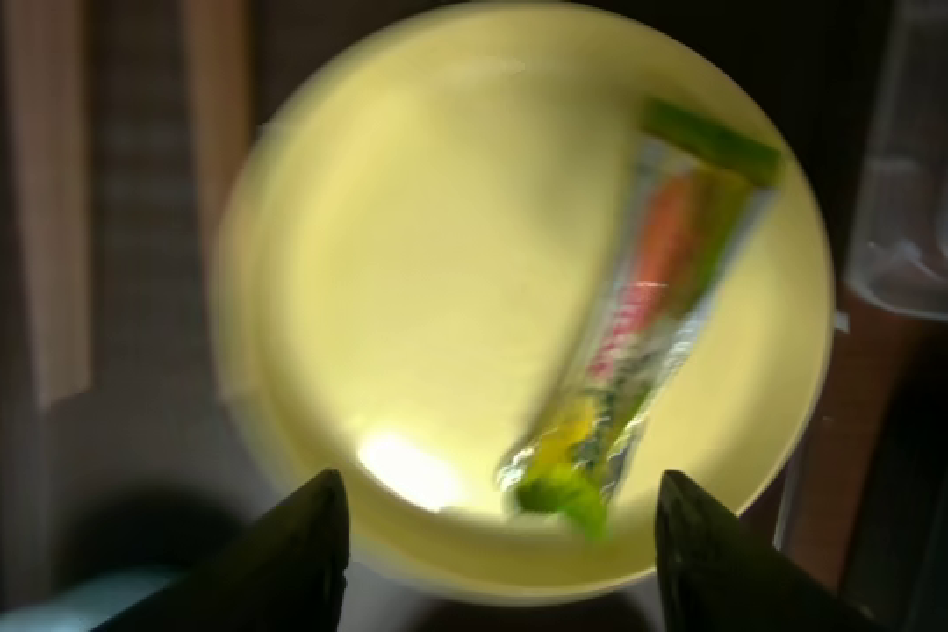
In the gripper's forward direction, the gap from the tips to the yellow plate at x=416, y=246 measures 10.3 cm.
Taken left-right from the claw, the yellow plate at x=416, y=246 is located 2.6 cm to the left.
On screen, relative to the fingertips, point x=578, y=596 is lower.
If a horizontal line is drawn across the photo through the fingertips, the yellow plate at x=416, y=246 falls above it.
